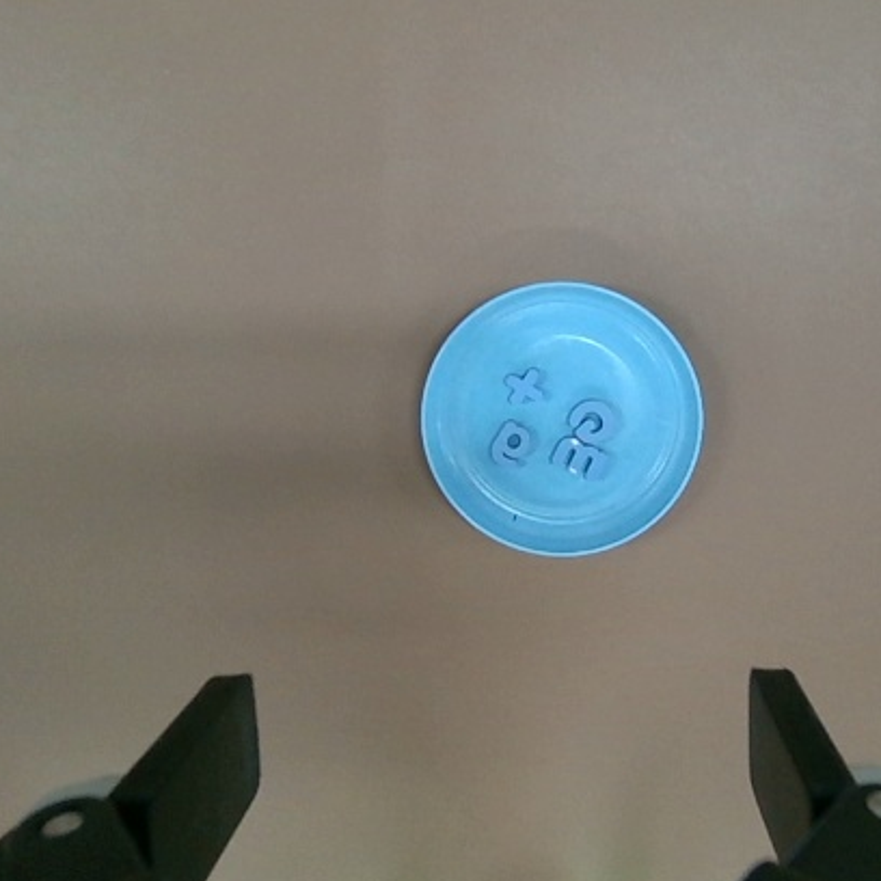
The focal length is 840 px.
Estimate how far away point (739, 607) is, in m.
0.631
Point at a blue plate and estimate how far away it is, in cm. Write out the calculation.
Location: (560, 422)
Endpoints: (422, 419), (702, 419)
Span in pixels = 702 - 422 = 280 px
Actual span ≈ 19.7 cm
Depth = focal length * actual span / span in pixels = 840 * 19.7 / 280 = 59.1 cm
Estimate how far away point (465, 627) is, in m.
0.639
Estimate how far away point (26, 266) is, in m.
0.600
